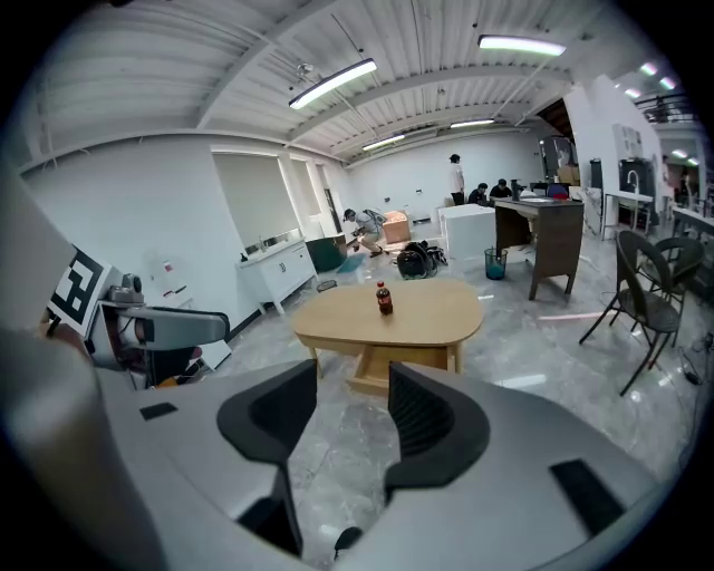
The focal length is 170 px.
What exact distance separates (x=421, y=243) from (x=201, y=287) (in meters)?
2.712

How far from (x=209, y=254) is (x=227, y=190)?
3.556 ft

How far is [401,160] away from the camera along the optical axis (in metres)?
4.509

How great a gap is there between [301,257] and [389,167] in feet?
14.418

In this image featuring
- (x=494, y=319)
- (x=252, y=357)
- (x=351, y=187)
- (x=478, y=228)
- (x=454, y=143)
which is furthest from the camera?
(x=351, y=187)

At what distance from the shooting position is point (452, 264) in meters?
2.017

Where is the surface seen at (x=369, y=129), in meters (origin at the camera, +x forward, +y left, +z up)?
(3.458, -0.393, 3.892)

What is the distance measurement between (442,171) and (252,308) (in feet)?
19.378

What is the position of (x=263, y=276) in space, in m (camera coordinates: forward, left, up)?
(1.892, 1.092, 0.067)

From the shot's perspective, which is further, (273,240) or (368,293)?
(273,240)

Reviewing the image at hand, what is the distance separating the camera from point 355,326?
0.761 meters

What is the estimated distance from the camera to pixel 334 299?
1.063 meters

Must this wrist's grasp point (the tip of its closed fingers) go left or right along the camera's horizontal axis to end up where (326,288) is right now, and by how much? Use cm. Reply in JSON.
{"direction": "left", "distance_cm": 29.5}

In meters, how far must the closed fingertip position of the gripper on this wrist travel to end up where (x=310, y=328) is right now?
0.793

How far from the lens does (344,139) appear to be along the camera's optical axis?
3.780 m

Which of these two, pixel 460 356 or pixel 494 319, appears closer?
pixel 460 356

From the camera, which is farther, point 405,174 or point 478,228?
point 405,174

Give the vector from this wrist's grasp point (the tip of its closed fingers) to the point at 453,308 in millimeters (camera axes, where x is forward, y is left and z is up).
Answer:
(560, -436, -63)

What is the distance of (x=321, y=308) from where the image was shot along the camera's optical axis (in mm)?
1008

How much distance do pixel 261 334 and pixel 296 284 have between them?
84.5cm

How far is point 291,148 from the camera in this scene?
10.018 feet

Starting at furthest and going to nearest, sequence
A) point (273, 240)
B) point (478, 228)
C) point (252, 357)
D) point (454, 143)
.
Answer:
point (454, 143) > point (273, 240) > point (478, 228) > point (252, 357)

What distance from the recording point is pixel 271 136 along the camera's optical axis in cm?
231.8

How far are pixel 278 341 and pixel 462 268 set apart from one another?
7.374 ft

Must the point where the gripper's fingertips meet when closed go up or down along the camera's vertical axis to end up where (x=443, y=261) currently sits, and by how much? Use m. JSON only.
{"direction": "up", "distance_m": 0.321}

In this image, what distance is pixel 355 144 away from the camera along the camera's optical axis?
378.8cm

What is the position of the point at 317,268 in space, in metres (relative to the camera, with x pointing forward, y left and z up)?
(3.208, 0.717, 0.259)
